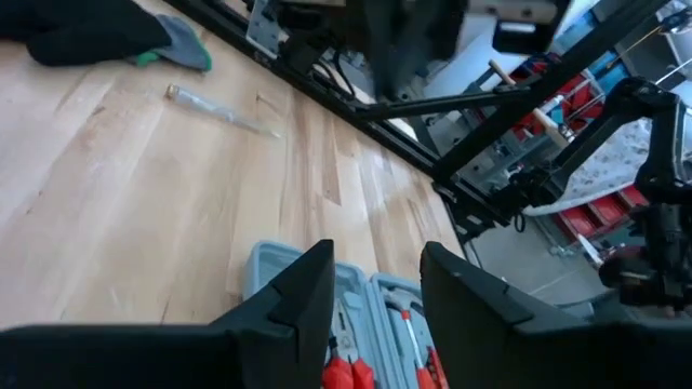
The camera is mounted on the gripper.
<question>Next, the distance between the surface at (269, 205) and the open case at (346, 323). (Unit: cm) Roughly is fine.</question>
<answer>14 centimetres</answer>
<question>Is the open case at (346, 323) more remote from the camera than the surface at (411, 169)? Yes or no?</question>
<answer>no</answer>
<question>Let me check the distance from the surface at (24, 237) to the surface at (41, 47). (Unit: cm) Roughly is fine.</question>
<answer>16 centimetres</answer>
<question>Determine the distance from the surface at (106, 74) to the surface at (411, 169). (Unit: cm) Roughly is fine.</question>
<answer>51 centimetres</answer>
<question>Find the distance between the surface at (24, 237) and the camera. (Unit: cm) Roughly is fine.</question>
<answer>20 centimetres</answer>
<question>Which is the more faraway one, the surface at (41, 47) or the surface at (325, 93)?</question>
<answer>the surface at (325, 93)</answer>
